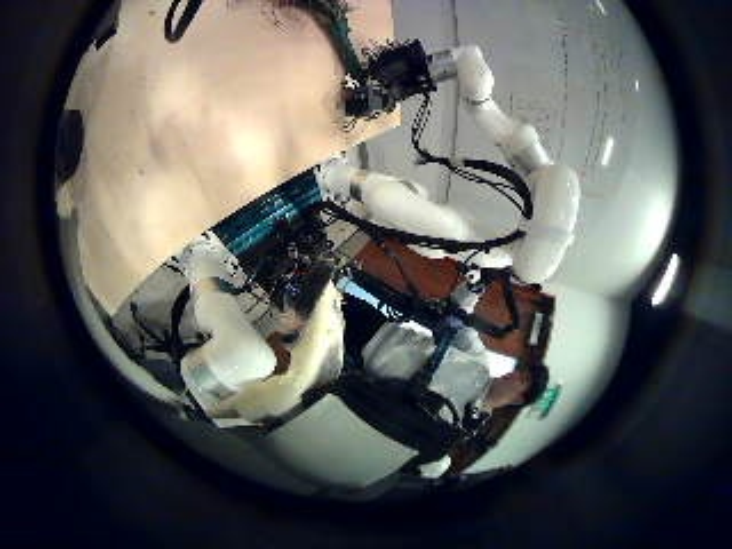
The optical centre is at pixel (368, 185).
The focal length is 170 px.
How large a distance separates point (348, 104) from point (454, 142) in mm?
884

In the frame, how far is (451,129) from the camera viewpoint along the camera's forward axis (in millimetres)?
1016

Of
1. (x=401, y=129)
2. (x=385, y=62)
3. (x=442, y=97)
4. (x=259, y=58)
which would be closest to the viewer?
(x=259, y=58)

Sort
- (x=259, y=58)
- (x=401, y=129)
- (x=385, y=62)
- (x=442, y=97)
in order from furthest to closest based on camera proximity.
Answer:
(x=401, y=129) → (x=442, y=97) → (x=385, y=62) → (x=259, y=58)

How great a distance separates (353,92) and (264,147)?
0.825ft

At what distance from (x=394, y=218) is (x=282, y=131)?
1.018 ft

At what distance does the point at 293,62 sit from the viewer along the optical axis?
12.86 inches

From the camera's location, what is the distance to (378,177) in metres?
0.442

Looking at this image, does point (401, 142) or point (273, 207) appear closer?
point (273, 207)

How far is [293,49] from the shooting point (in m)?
0.312

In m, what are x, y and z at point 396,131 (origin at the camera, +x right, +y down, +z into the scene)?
(0.217, -0.412, 1.281)

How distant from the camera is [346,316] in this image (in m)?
0.668

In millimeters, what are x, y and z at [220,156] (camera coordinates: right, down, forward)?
(-288, -56, 269)

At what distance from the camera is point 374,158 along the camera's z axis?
5.122 ft

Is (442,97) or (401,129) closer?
(442,97)

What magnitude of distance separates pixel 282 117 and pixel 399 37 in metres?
1.054

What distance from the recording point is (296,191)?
0.487m

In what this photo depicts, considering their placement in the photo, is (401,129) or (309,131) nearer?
(309,131)

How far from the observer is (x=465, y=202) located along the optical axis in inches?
46.65

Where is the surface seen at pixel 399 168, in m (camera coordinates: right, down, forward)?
(0.257, -0.146, 1.434)

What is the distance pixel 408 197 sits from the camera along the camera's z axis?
0.317m

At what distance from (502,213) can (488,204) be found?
0.126 metres

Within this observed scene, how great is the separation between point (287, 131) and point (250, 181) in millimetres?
142
